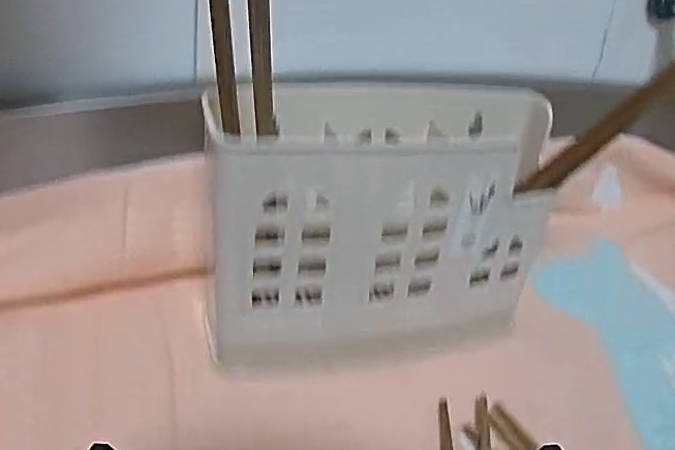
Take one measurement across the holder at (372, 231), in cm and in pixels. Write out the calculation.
Real span ≈ 15.1 cm
Opposite edges: (376, 83), (384, 354)
Span in pixels = √((384 - 376)² + (354 - 83)²) = 271 px
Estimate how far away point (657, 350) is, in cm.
40.4
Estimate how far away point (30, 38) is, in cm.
33.5
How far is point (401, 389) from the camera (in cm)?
35.7
